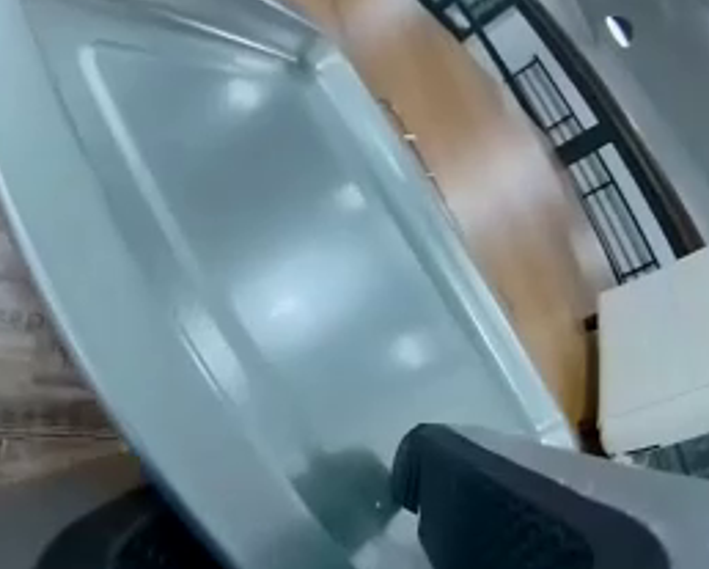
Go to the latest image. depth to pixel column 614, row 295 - 17in
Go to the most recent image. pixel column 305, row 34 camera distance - 7in
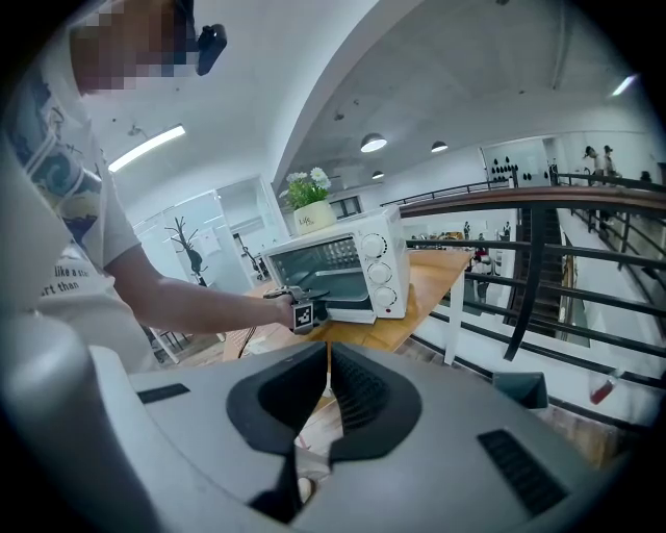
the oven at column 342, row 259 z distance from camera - 27in
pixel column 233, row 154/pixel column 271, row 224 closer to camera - pixel column 233, row 154
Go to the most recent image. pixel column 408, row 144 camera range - 148in
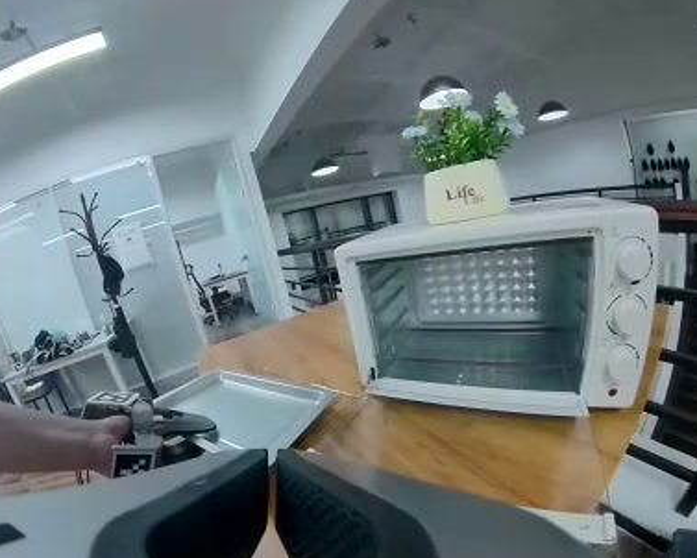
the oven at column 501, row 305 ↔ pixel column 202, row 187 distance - 143in
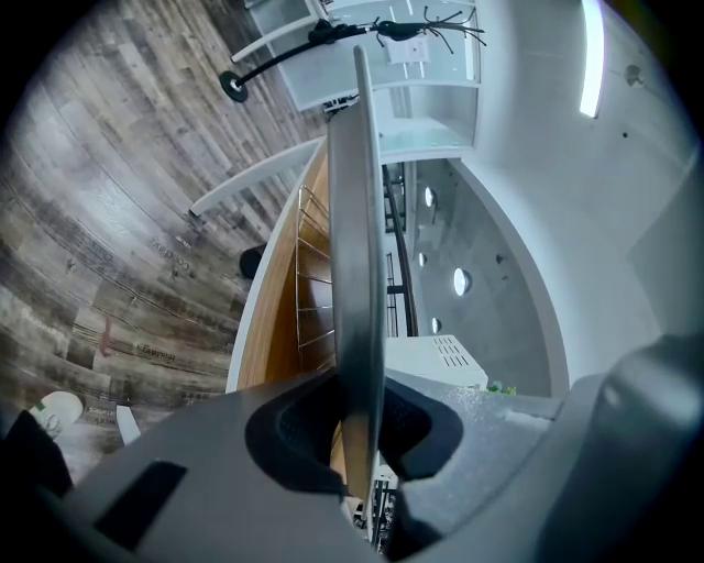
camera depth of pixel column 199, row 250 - 26in
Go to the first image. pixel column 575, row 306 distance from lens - 18in
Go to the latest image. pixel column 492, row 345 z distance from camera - 109in
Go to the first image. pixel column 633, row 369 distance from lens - 12in
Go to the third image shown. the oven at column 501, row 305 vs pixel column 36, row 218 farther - pixel column 36, row 218
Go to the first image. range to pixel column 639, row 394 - 11in
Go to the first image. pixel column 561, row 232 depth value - 23in
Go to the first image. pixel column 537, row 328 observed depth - 13in
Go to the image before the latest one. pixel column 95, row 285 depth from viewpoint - 85in
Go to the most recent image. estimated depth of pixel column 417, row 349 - 18in
